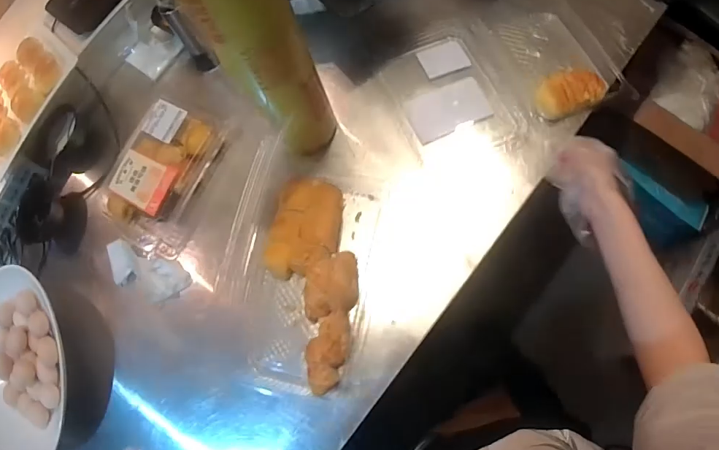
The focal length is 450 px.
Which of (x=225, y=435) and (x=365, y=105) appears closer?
(x=225, y=435)

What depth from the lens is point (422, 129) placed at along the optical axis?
64.0 centimetres

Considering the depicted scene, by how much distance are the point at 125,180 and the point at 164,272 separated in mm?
162

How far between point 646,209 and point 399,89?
1.005 metres

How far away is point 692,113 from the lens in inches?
37.73

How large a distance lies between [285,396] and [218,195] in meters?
0.319

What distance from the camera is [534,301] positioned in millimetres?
1347

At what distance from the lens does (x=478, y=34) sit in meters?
0.677

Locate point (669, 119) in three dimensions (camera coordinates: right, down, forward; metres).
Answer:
(0.792, -0.306, 0.958)

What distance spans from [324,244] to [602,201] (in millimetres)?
344

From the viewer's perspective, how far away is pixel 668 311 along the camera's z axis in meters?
0.340

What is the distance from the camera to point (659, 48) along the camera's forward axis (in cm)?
100.4

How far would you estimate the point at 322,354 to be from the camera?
543 mm

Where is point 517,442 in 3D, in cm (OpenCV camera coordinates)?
(14.7, 21.0, 37.9)

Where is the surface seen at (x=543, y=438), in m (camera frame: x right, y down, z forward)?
(0.173, 0.208, 0.375)

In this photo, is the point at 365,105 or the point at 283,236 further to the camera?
the point at 365,105

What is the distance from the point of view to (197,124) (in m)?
0.668

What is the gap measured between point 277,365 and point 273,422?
7.9 cm

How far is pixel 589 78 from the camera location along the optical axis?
0.600 meters

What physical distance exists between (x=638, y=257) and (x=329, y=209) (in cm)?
38.2

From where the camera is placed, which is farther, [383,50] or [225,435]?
[383,50]
